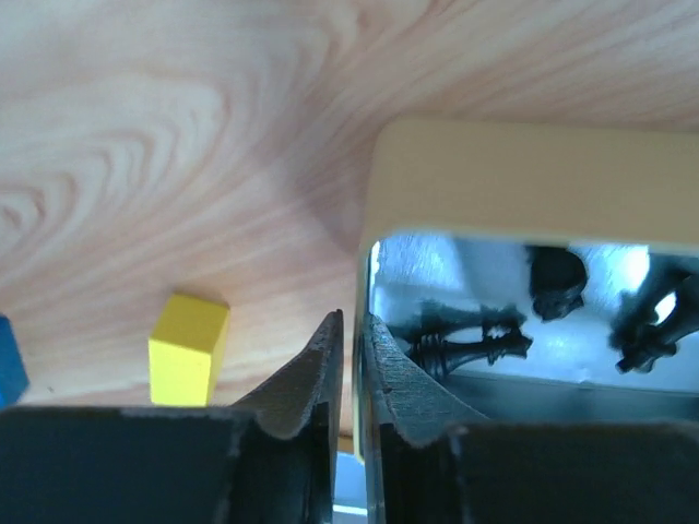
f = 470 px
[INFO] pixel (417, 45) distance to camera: 0.119 m
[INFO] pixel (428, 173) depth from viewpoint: 0.117 m
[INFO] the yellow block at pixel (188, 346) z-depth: 0.180 m
